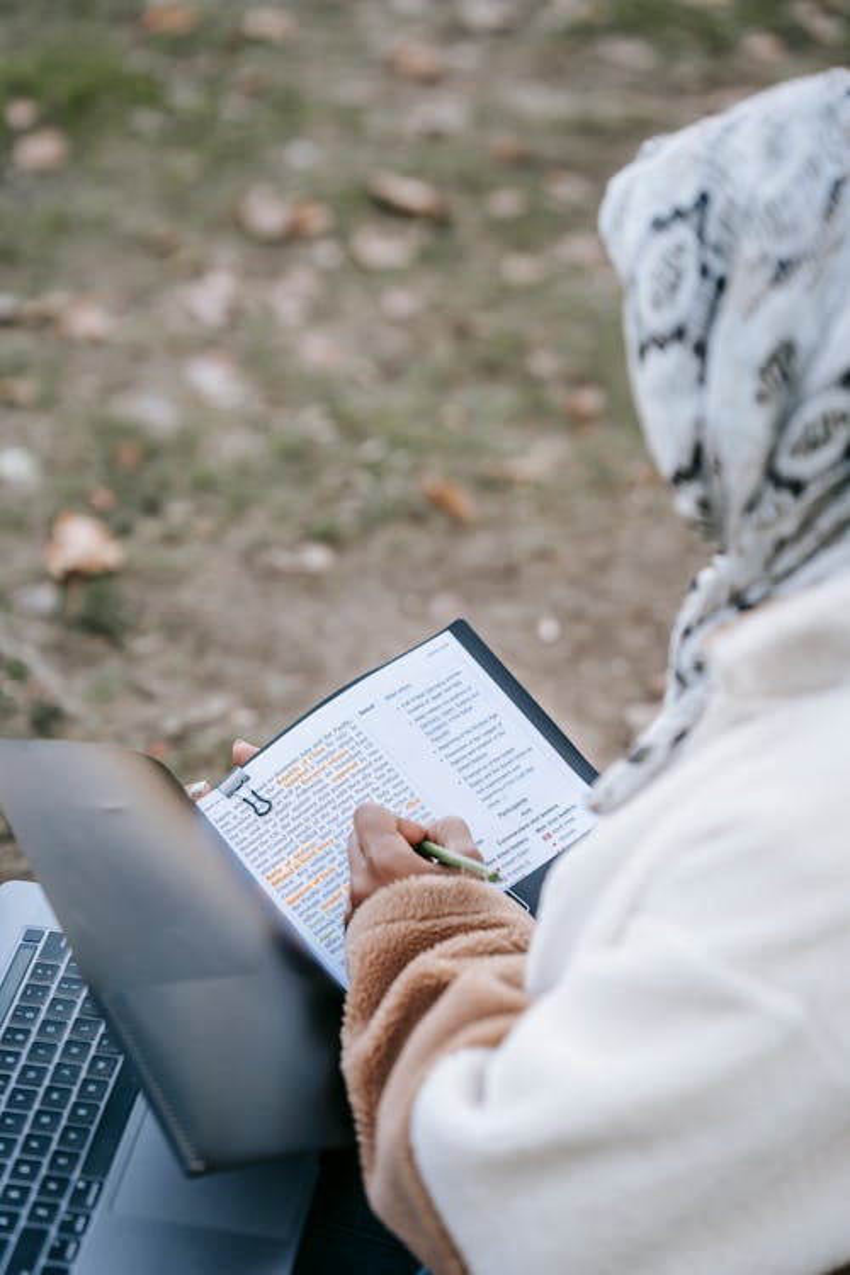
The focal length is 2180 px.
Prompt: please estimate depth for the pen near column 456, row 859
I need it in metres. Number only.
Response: 1.340

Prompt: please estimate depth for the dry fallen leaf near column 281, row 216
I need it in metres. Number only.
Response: 2.455

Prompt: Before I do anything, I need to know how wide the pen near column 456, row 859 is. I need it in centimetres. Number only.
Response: 0.8

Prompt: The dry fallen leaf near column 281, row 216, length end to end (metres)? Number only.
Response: 0.110

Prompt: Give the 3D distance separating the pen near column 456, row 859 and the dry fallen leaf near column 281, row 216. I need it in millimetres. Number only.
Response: 1285

